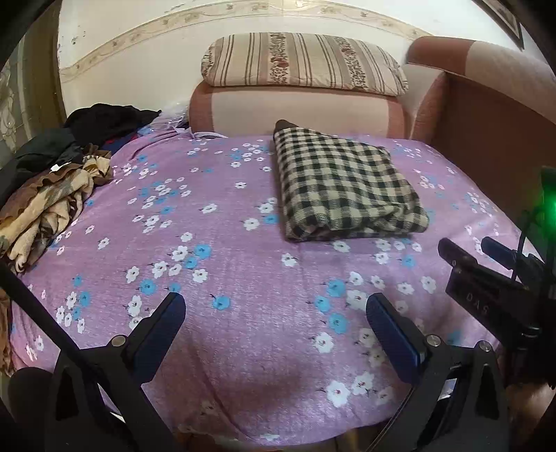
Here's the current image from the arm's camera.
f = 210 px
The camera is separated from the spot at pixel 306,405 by 14.0 cm.
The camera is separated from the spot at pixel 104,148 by 52.9 cm.
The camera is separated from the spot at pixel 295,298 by 22.3 cm.
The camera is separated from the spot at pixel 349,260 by 26.2 cm.
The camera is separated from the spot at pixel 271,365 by 16.9 cm.
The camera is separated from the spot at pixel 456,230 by 29.4 cm.
